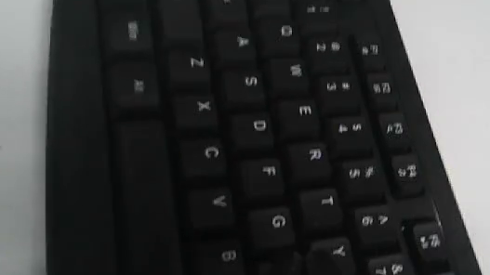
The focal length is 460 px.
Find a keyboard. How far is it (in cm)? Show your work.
Pixel: (238, 123)
Edges: (46, 197), (453, 197)
Size in pixels = 453 - 46 = 407 px
True size ≈ 14.3 cm
Distance from the camera = focal length * true size / size in pixels = 460 * 14.3 / 407 = 16.2 cm
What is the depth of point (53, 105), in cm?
15.8
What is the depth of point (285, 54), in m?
0.18
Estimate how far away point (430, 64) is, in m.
0.23
